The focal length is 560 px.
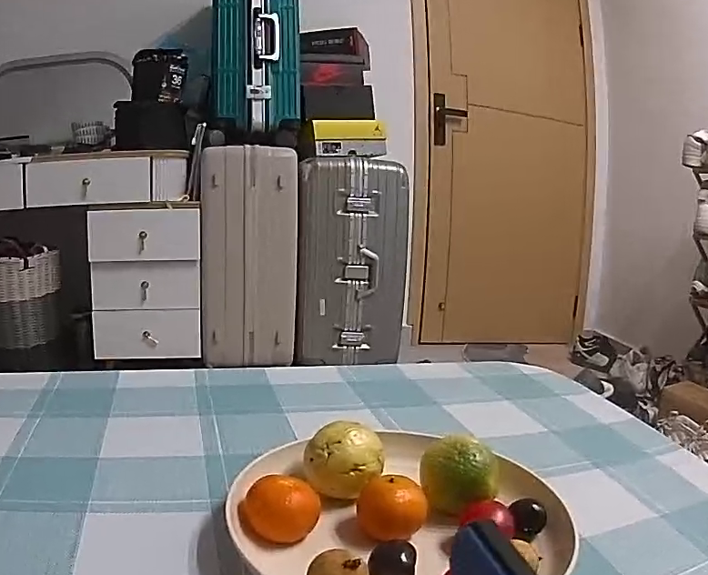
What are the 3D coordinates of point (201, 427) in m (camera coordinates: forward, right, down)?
(0.429, -0.121, 0.112)

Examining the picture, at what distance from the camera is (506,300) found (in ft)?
8.228

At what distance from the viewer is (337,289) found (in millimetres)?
1747

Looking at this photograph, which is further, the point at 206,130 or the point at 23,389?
the point at 206,130

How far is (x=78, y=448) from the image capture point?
36.6 centimetres

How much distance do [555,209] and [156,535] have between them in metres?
2.507

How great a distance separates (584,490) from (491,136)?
7.155 ft

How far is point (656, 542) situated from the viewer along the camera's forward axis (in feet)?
0.991

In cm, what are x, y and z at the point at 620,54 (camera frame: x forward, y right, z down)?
(229.9, 132.3, -111.6)

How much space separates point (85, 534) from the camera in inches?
10.48

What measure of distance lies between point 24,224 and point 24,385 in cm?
164.1

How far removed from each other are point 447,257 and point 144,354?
133.0 centimetres

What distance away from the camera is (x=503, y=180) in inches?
94.44

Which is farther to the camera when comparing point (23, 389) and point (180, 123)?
point (180, 123)

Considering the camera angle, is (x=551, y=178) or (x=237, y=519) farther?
(x=551, y=178)

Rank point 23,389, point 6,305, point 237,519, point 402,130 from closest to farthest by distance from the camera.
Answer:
point 237,519, point 23,389, point 6,305, point 402,130

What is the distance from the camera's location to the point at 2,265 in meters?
1.442

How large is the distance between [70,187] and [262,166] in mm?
581

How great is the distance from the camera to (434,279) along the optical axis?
2.394 m

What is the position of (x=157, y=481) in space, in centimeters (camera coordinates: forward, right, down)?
(33.6, -12.6, 12.8)

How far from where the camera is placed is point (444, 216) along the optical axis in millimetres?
2355

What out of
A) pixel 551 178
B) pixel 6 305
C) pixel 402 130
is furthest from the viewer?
pixel 551 178

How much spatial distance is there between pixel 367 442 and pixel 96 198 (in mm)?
1479
